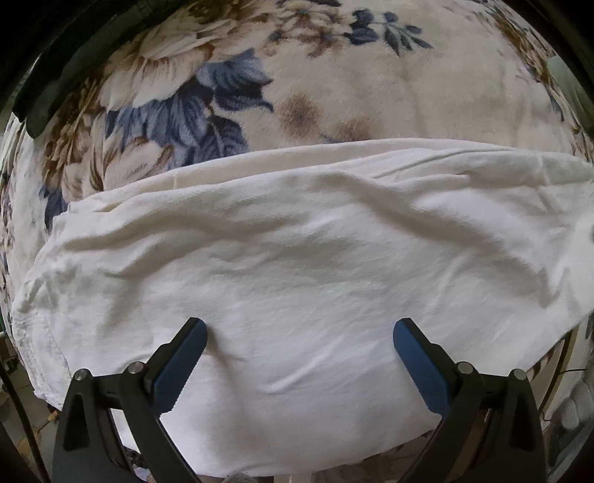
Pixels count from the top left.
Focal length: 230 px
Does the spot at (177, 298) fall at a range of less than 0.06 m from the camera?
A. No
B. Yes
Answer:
A.
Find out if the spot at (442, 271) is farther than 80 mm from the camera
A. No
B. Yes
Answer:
B.
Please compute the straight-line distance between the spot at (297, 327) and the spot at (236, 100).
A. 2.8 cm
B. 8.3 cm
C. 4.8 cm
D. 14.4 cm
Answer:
D.
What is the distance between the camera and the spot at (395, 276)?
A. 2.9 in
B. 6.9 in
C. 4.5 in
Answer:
C.
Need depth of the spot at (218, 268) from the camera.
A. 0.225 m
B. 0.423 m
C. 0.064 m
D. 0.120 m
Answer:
D.
